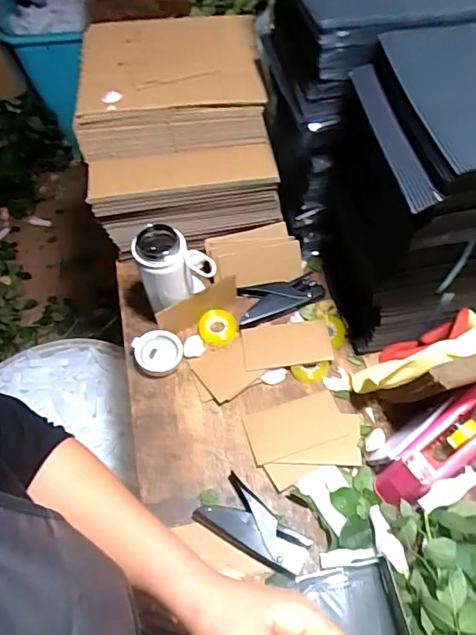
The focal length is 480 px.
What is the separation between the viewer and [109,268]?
6.837ft

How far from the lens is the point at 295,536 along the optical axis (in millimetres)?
605

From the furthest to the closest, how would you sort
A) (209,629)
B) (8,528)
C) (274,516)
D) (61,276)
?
1. (61,276)
2. (274,516)
3. (209,629)
4. (8,528)

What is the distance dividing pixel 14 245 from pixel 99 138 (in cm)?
146.2

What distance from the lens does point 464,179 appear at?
41.8 cm

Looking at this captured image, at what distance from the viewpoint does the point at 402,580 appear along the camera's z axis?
1.743 feet

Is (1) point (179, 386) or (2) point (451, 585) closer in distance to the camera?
(2) point (451, 585)

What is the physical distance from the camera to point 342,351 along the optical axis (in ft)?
2.52

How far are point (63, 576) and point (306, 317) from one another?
1.935 ft

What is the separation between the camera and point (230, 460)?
0.68m

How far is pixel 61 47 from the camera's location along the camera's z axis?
79.94 inches

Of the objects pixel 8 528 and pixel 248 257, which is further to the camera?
pixel 248 257

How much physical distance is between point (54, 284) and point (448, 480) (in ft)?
5.83

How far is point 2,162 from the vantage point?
2.17 meters

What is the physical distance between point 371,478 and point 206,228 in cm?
48.6

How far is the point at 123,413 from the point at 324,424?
682mm

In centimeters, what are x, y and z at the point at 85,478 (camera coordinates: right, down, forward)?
(-12.8, 13.8, 42.1)

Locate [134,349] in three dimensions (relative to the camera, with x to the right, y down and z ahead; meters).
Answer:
(-0.155, 0.051, 0.763)

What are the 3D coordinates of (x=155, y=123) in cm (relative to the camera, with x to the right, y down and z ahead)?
(-12.5, -30.2, 79.5)

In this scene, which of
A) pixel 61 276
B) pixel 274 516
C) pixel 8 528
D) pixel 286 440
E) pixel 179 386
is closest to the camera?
pixel 8 528

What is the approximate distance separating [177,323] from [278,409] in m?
0.22

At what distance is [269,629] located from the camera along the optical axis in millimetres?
314

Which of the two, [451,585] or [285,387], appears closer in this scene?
[451,585]
